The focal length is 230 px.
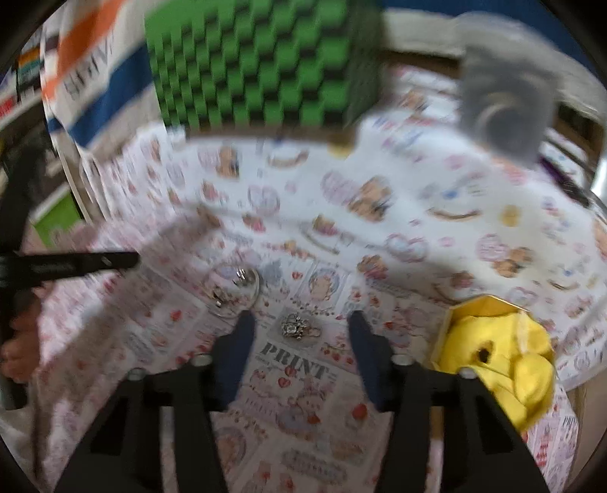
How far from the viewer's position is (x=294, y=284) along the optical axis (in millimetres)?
216

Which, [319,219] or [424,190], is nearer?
[424,190]

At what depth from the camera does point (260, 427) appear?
0.13 m

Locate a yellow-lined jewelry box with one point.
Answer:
(501, 349)

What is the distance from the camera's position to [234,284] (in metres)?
0.22

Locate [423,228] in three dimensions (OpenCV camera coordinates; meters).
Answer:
(0.091, -0.021, 0.157)

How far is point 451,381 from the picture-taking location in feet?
0.21

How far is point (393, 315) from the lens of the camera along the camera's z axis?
0.612 ft

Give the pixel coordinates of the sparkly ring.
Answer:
(295, 325)

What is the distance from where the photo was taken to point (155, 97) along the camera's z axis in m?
0.20

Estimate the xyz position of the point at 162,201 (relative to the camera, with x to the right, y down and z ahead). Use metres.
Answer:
(-0.216, -0.083, 0.307)

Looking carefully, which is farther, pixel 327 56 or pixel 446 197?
pixel 446 197

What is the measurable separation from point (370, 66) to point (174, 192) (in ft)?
0.88

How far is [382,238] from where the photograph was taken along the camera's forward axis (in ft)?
0.59

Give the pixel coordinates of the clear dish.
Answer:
(233, 290)

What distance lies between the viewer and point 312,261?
23.4 cm

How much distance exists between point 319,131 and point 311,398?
0.609ft

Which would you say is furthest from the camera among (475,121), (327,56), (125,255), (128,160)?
(128,160)

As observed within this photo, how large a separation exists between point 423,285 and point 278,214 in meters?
0.15

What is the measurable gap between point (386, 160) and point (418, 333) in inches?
5.59
